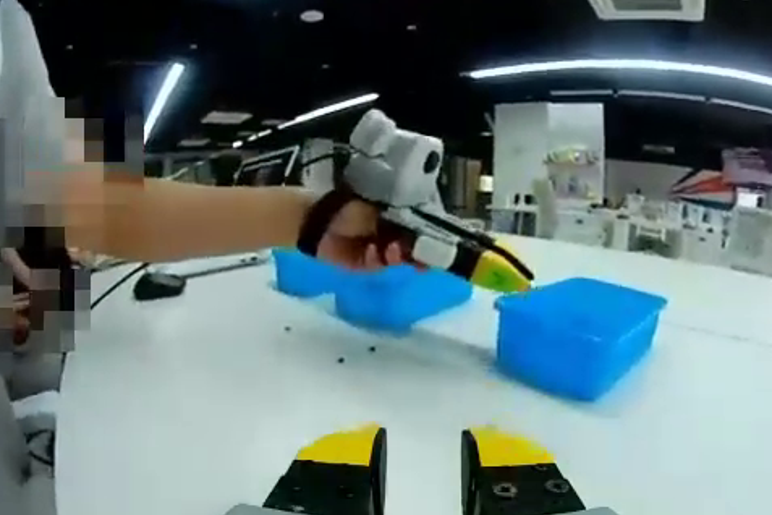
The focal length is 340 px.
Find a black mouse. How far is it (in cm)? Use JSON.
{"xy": [157, 285], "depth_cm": 41.9}
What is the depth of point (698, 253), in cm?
221.3
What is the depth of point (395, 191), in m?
0.278
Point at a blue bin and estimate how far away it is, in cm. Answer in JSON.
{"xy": [387, 298], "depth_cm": 35.7}
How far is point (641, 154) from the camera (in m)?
4.176
